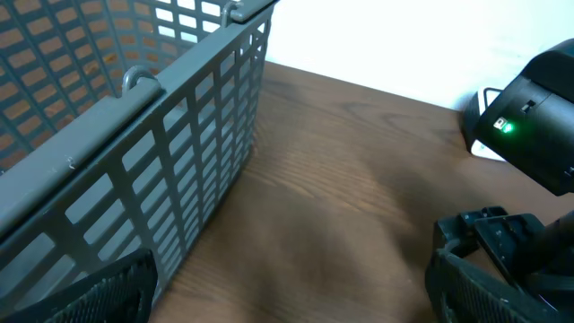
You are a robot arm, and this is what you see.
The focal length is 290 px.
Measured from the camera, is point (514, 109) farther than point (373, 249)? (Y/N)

N.

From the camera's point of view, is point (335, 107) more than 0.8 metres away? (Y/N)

N.

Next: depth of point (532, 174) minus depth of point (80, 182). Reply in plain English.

By about 0.041 metres.

